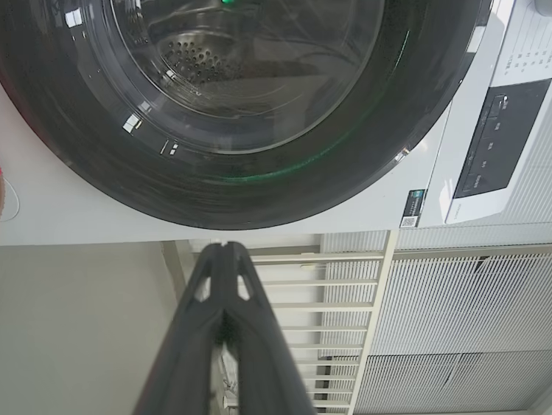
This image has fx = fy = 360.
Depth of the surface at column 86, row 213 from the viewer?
46.6 centimeters
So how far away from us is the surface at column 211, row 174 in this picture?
47.2 centimeters
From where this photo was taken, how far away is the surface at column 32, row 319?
70.8 centimeters
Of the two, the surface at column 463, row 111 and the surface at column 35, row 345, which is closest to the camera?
the surface at column 463, row 111
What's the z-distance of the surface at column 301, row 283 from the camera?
171.2 centimeters
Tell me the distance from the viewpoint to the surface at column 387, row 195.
47.8 centimeters
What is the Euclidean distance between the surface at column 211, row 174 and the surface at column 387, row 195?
22.6 centimeters
